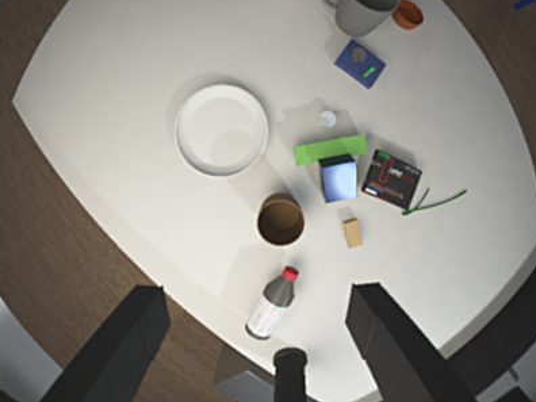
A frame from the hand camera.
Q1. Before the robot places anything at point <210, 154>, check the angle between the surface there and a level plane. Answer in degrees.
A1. 0

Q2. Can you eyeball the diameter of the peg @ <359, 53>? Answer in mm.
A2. 25

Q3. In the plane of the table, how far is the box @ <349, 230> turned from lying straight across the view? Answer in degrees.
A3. 72

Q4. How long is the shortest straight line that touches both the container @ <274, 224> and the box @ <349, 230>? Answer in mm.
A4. 82

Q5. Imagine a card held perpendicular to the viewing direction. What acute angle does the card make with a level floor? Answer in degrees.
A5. 13

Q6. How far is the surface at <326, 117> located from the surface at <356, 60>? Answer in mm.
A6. 119

